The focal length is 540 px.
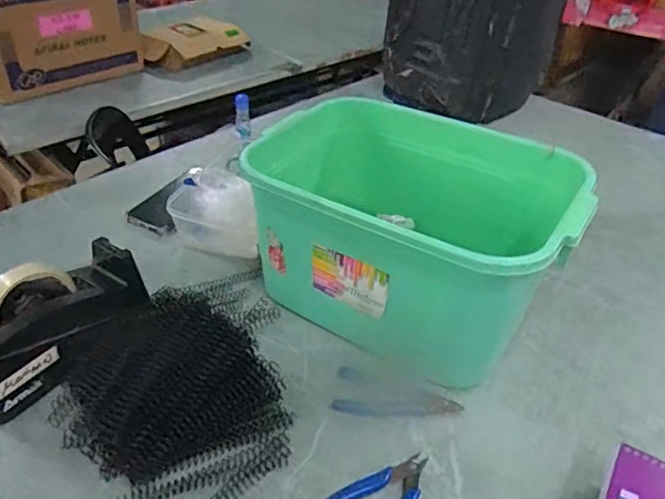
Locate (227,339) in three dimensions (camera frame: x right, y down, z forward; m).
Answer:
(-0.107, 0.092, 0.549)

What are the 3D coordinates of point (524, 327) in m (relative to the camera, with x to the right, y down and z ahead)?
(0.224, 0.092, 0.659)

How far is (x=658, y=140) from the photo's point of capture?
3.552 feet

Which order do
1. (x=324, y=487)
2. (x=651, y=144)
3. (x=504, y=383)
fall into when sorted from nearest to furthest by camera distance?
1. (x=324, y=487)
2. (x=504, y=383)
3. (x=651, y=144)

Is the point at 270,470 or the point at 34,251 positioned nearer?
the point at 270,470

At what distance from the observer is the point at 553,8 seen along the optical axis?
1055 mm

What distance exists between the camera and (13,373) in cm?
51.7

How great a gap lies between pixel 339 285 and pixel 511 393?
0.21 m

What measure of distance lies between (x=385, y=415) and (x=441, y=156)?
1.059 ft

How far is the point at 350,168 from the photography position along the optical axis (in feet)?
2.45

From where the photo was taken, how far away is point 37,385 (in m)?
0.55

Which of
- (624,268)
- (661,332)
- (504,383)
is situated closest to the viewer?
(504,383)

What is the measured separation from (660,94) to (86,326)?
7.810 ft

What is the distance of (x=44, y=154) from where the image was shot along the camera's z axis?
1447 mm

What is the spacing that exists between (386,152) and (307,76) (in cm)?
113.8

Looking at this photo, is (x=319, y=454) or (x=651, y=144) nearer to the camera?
(x=319, y=454)

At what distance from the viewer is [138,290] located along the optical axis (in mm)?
613

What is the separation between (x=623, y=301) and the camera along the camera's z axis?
0.71 m

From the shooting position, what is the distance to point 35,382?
545 millimetres

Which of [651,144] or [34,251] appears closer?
[34,251]

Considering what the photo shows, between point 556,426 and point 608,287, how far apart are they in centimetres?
25.6

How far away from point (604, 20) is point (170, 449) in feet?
7.20

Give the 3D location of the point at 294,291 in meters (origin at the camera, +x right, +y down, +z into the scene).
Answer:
(-0.046, 0.049, 0.642)
